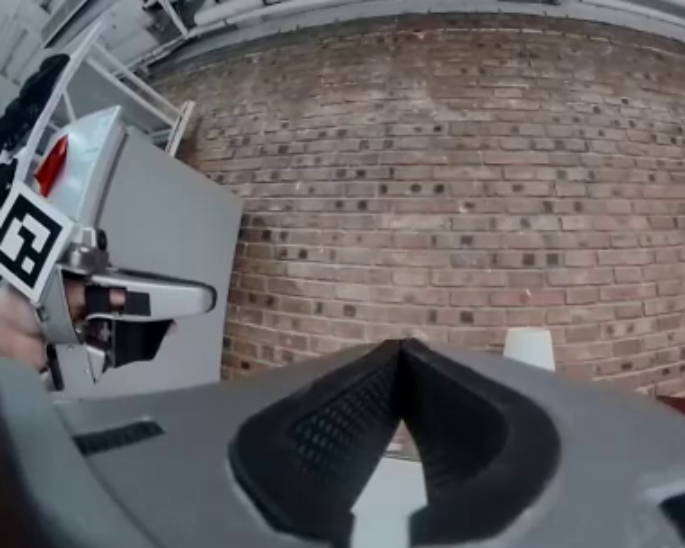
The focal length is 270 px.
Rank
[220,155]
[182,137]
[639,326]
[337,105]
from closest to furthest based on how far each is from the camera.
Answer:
[639,326] → [337,105] → [220,155] → [182,137]

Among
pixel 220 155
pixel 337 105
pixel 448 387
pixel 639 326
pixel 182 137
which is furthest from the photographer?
pixel 182 137

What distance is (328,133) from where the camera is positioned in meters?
0.975

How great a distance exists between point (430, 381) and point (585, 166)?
1.024 metres

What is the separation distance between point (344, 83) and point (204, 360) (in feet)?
3.822

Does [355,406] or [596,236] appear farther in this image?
[596,236]

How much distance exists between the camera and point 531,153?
709 millimetres

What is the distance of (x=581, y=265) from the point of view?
25.37 inches

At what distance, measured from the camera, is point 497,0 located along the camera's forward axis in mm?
757

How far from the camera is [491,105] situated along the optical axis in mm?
762

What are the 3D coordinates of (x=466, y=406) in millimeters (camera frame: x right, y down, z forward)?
(35, 41, 75)

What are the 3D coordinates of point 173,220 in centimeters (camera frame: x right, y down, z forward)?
(-46.1, -12.4, 69.7)

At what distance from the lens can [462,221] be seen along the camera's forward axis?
78.4cm

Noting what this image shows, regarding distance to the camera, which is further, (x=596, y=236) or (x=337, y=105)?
(x=337, y=105)

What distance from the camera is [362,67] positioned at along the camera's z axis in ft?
3.146

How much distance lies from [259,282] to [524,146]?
1.060 metres

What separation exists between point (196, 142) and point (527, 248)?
1.527 m

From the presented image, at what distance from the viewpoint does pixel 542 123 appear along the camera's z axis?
0.694 metres

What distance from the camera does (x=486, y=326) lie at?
74.4 cm

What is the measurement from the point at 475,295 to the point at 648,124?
1.001m

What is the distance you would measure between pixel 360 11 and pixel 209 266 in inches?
54.53

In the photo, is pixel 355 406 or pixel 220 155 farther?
pixel 220 155

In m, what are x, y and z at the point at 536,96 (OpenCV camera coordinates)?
(0.716, -0.646, 0.700)
